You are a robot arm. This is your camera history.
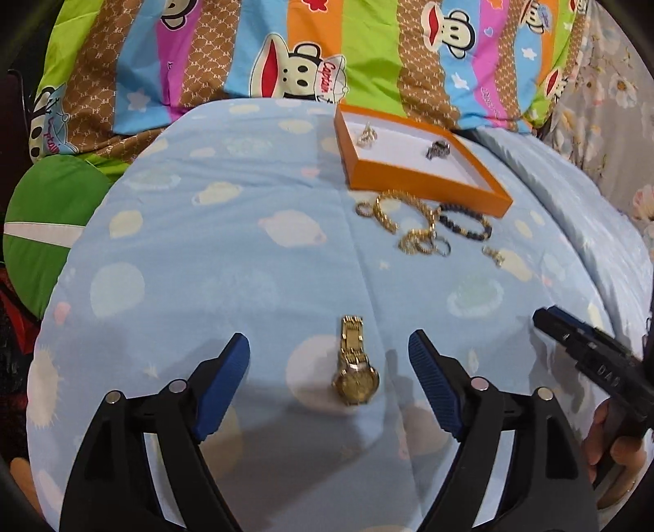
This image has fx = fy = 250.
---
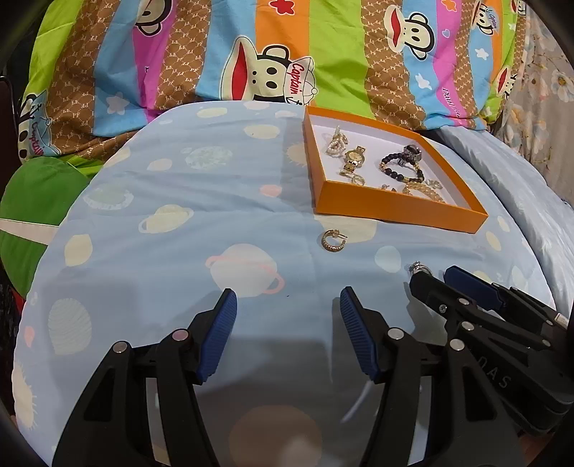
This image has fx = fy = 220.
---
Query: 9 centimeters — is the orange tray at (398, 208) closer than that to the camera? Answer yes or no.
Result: No.
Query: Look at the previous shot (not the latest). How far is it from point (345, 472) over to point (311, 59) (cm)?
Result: 63.7
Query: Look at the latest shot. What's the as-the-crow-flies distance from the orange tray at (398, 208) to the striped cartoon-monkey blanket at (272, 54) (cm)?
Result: 44.0
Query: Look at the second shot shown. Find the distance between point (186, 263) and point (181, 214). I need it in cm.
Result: 4.8
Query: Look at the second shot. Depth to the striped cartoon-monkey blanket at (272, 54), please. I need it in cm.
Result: 36.8
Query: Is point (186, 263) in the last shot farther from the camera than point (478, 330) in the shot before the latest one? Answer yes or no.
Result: No.
